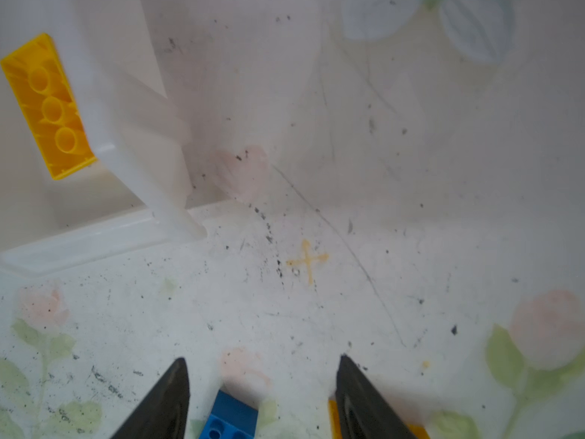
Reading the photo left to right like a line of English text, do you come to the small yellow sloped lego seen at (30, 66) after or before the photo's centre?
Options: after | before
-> before
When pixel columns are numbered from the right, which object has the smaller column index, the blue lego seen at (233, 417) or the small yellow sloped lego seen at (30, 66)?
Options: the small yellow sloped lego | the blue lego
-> the blue lego
